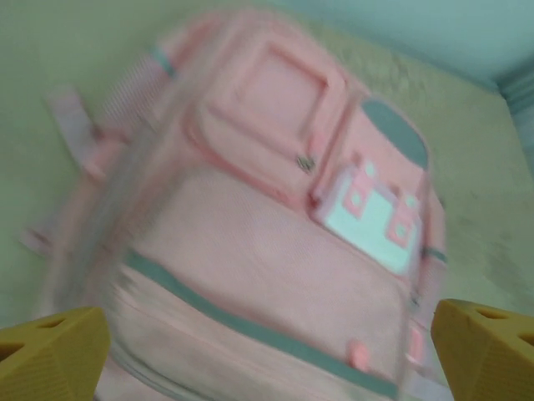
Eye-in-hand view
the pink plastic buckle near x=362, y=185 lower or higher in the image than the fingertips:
higher
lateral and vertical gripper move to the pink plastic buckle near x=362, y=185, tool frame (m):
right: 0.089 and down: 0.049
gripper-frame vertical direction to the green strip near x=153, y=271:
down
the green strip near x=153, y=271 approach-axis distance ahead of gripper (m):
0.095
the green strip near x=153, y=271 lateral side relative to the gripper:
left
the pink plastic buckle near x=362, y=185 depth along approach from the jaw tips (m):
0.206
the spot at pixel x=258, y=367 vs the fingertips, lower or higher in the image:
lower
